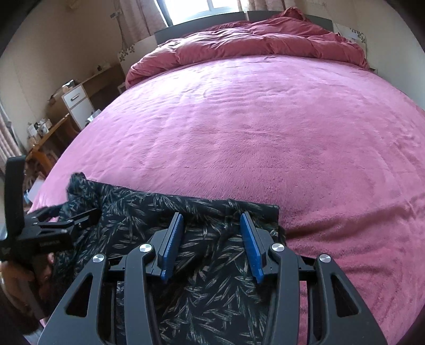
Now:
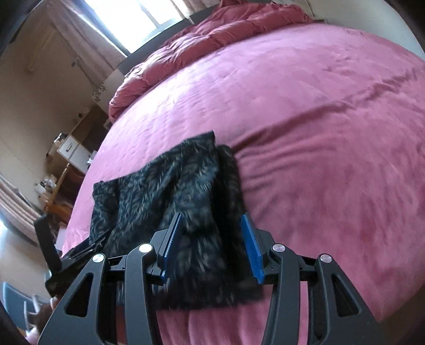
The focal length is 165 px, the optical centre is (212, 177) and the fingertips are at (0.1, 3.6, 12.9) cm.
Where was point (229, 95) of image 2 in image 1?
[287, 123]
